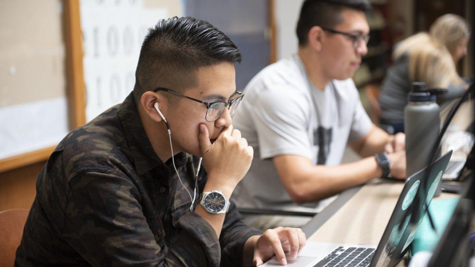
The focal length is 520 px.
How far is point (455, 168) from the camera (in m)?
1.90
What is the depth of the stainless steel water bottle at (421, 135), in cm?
149.7
